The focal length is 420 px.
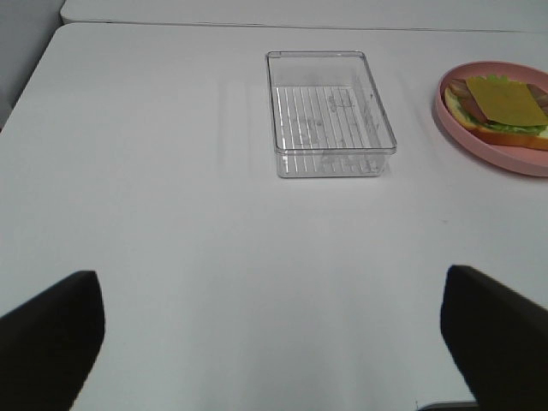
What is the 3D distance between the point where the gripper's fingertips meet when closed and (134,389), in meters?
0.261

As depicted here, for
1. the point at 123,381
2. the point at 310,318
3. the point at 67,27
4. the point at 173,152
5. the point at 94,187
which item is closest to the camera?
the point at 123,381

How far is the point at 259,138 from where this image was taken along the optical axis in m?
0.522

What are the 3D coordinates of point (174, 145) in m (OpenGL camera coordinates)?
(-0.117, 0.050, -0.505)

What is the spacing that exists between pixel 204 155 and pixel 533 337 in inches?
17.25

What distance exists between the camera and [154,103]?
0.554 metres

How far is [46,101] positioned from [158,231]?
263 mm

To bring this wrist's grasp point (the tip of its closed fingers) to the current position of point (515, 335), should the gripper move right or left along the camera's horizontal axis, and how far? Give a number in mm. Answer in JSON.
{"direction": "right", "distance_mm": 51}

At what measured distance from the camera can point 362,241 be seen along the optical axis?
428mm

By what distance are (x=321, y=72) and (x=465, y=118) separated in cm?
19.6

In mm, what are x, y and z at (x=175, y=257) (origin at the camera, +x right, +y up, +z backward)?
(-93, -67, -404)

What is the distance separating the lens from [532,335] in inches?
3.34

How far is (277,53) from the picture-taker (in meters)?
0.563

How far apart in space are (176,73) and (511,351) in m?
0.576

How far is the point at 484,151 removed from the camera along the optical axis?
0.500 metres

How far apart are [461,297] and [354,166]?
0.375 meters

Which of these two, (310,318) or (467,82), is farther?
(467,82)

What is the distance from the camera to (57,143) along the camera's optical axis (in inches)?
19.58

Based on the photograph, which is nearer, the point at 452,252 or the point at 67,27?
the point at 452,252

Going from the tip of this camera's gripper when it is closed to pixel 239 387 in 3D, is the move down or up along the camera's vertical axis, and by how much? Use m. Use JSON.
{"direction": "down", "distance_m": 0.124}

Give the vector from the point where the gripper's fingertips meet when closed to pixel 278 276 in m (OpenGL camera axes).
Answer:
(0.006, -0.053, -0.275)

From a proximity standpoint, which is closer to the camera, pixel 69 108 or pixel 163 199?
pixel 163 199

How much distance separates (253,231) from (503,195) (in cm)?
28.5

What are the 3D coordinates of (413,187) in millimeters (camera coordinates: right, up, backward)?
(160, -1, -479)

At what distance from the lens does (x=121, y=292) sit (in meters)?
0.378

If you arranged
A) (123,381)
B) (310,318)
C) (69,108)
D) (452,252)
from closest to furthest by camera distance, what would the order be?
(123,381) → (310,318) → (452,252) → (69,108)

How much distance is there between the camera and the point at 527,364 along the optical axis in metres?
0.086
